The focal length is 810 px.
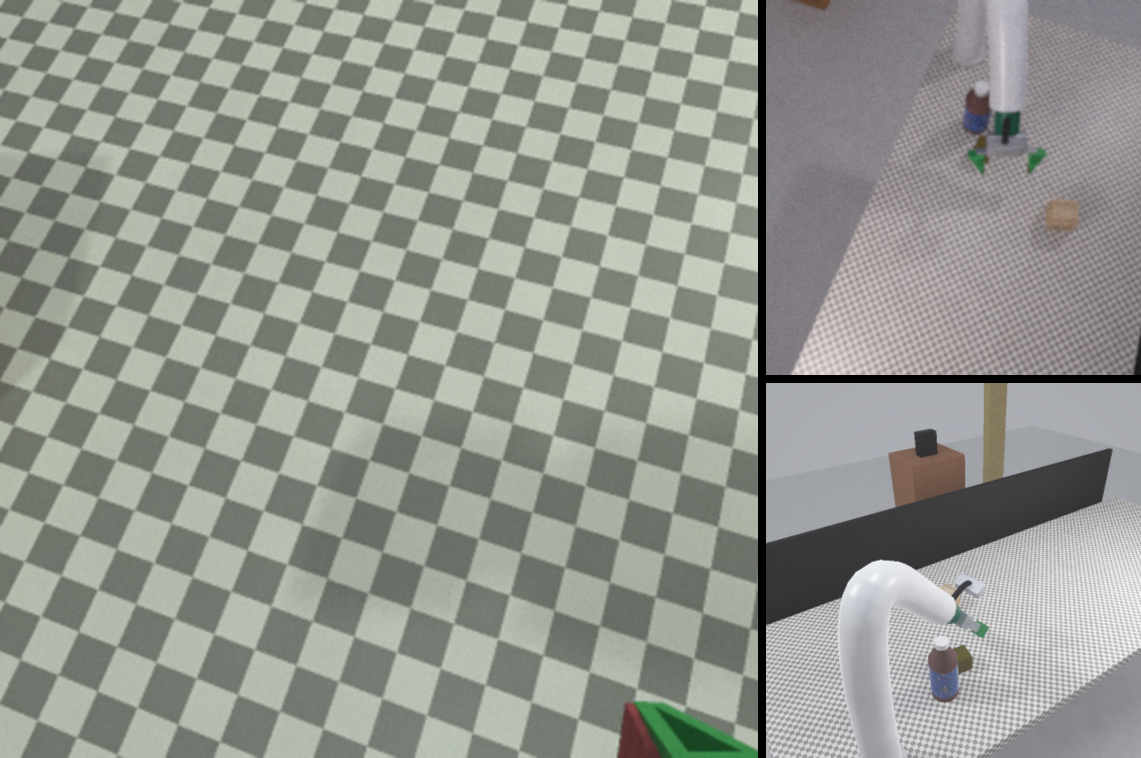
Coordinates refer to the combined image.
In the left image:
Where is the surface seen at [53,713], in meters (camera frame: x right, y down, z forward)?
(-0.068, 0.070, 0.167)

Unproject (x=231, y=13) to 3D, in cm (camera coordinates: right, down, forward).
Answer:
(-4.6, -11.3, 24.8)

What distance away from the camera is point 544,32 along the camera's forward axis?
0.786 feet

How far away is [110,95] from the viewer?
236 mm

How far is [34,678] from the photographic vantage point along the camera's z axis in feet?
0.557

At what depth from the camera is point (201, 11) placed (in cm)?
24.9

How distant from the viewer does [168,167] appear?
8.84 inches

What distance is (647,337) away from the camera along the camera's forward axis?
0.651ft

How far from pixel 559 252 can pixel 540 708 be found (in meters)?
0.109

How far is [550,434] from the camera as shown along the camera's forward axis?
0.189 metres

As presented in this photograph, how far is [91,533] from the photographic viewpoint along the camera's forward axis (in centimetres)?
18.2

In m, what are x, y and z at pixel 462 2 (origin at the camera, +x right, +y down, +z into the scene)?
(0.025, -0.113, 0.246)

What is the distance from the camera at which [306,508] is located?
183 mm
